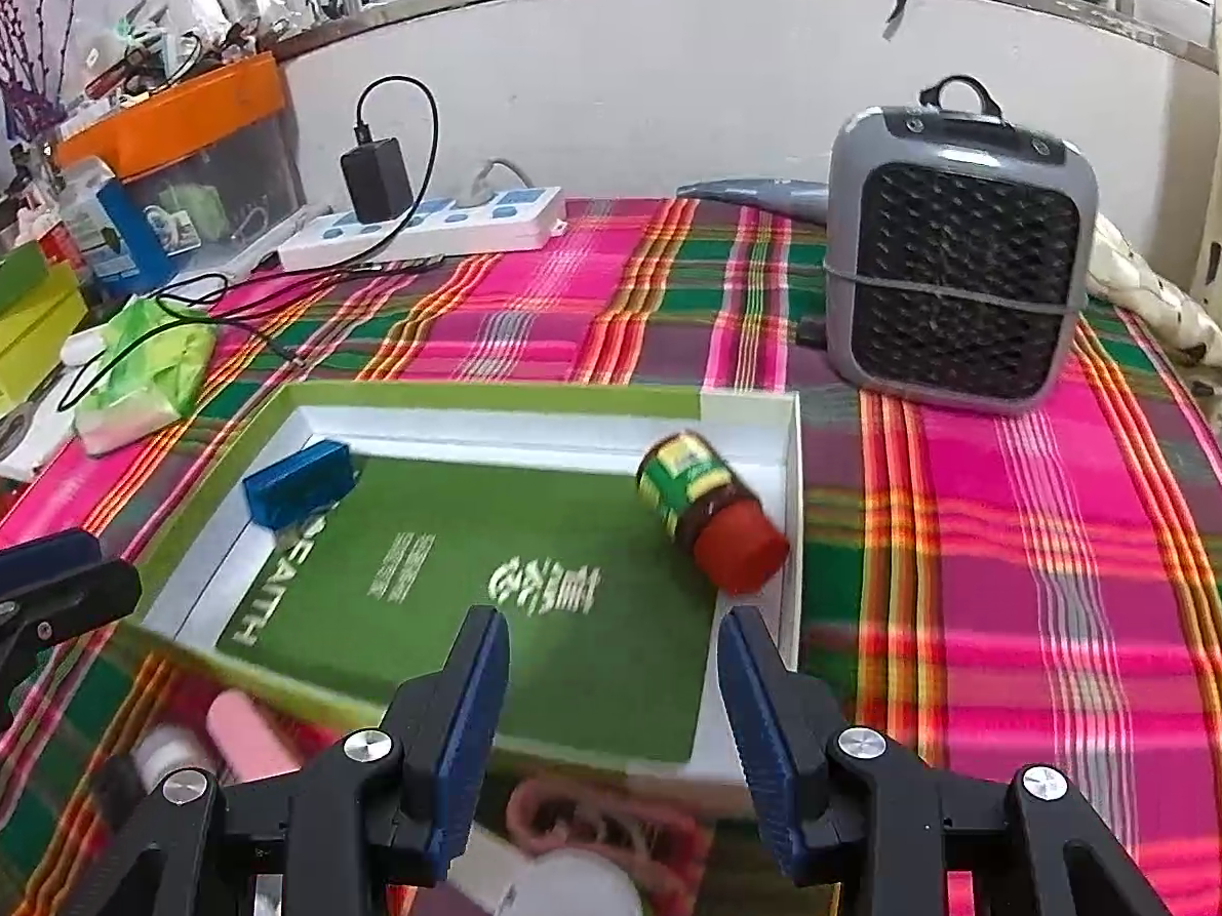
Would the red cap at (740, 548) make it through a 14 mm-wide passage?
No.

